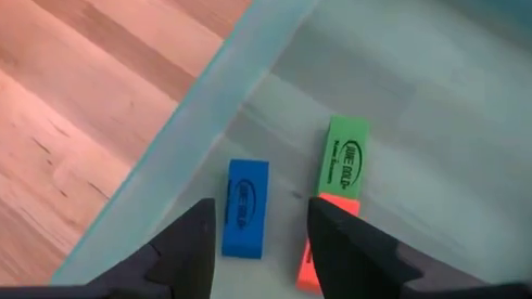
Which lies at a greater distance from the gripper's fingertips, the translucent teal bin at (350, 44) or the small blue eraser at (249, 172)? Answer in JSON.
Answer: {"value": "translucent teal bin"}
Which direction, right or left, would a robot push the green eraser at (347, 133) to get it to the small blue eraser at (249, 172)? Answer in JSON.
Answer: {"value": "left"}
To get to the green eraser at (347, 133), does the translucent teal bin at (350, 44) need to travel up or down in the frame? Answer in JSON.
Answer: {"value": "down"}
